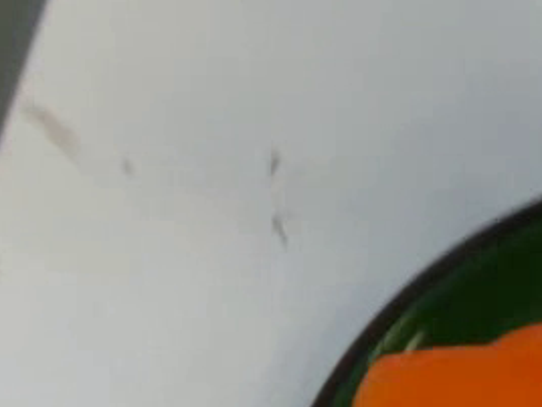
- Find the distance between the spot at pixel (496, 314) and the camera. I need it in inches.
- roughly 12.2 in
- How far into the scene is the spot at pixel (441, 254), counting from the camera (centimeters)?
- roughly 33.7 cm
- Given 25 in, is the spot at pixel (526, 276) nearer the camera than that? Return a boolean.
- true
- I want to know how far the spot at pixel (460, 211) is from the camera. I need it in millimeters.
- roughly 339 mm
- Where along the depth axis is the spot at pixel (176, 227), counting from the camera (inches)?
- roughly 14.2 in
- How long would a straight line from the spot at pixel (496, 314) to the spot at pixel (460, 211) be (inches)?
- roughly 1.6 in
